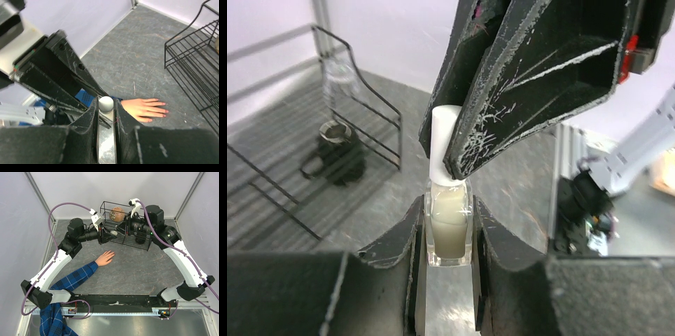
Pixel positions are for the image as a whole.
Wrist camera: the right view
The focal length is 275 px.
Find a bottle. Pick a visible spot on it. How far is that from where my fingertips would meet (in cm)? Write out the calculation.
Where the fingertips would meet: pixel (451, 203), depth ~ 14.9 cm
Bottle: pixel (445, 139), depth ~ 10.4 cm
Ahead = object depth - fingertip depth = 10.4 - 14.9 = -4.5 cm
Right of the fingertips ~ -0.2 cm
Down from the fingertips ~ -3.0 cm
Straight-line distance = sqrt(ahead**2 + right**2 + down**2) = sqrt((-4.5)**2 + (-0.2)**2 + (-3.0)**2) = 5.4 cm
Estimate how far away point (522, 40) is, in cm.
8.8
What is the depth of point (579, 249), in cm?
56.6
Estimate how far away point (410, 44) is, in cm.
75.2
